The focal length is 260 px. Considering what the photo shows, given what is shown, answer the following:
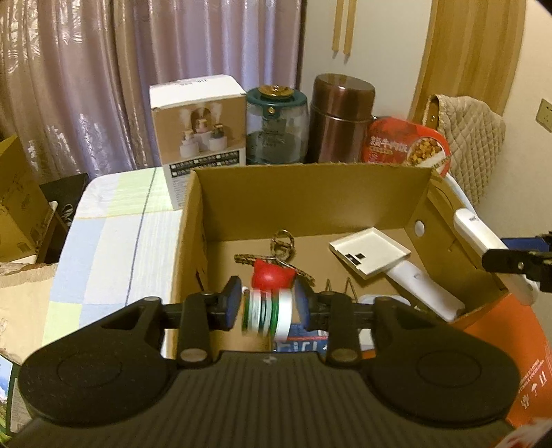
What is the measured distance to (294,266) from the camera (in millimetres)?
346

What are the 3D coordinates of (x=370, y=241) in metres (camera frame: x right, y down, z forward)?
(0.151, 0.034, 0.366)

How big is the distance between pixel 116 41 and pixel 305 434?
4.238 feet

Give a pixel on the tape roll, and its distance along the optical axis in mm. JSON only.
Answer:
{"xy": [268, 315], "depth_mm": 133}

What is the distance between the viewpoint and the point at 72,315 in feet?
0.849

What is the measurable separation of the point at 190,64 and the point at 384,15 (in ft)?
2.955

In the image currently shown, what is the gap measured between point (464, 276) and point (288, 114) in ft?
1.122

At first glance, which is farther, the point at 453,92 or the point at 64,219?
the point at 64,219

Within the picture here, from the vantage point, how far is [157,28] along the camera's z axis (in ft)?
2.690

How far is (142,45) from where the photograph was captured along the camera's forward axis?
857 millimetres

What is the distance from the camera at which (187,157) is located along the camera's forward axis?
353 millimetres

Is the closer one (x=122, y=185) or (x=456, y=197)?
(x=456, y=197)

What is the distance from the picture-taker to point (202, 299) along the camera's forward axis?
97mm

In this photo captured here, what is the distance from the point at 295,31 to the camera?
0.984 meters

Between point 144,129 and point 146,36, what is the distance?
1.543 ft

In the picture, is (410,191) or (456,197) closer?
(456,197)

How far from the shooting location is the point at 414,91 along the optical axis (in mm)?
500

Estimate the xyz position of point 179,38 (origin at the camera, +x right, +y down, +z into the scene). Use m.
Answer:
(-0.420, -0.842, 0.931)
